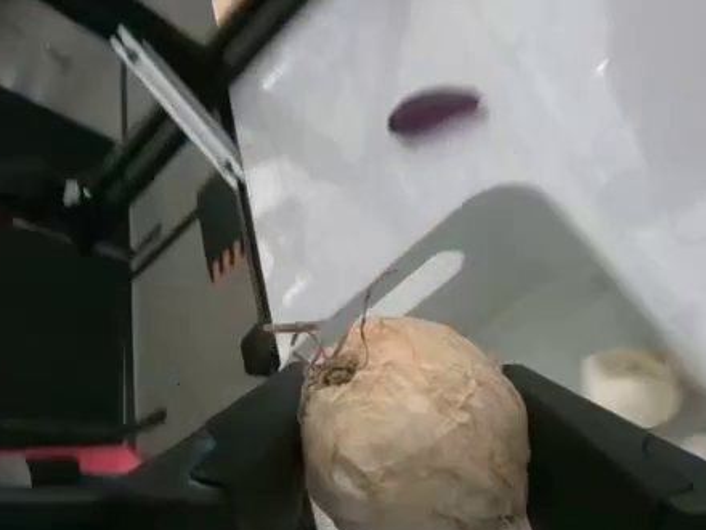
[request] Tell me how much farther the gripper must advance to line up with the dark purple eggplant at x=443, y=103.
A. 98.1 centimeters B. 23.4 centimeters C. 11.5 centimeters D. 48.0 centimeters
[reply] B.
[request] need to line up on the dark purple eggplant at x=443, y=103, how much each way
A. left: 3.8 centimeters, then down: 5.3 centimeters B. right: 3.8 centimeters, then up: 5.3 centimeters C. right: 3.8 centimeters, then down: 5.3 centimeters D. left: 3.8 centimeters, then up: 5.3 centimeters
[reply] B.
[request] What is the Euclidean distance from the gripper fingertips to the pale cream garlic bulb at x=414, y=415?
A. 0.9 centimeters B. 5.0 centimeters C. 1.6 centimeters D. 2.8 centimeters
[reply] D.
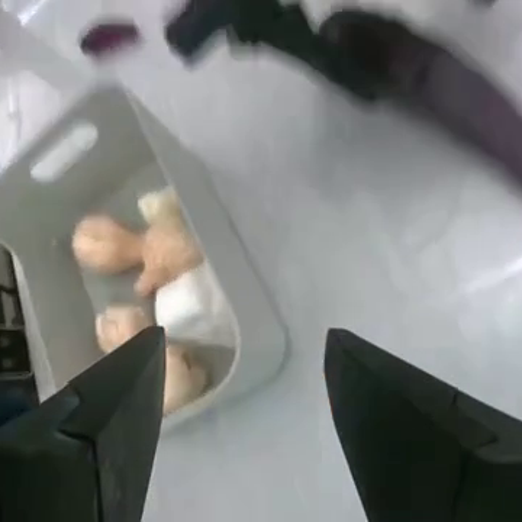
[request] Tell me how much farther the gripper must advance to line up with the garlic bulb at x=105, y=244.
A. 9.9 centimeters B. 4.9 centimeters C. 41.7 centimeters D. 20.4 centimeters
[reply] D.
